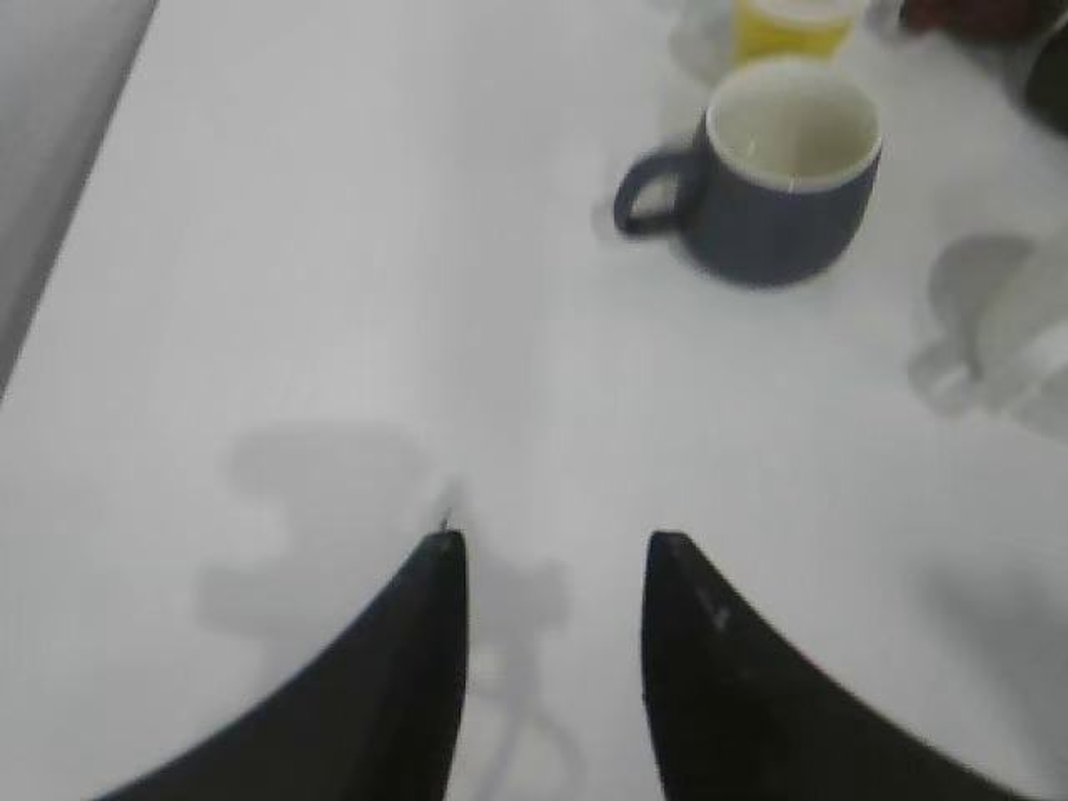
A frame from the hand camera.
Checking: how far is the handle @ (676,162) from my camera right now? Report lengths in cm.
37.3cm

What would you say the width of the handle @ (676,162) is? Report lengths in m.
0.036m

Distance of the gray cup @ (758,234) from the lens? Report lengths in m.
0.367m

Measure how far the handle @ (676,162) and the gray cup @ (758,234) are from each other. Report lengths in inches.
1.9in

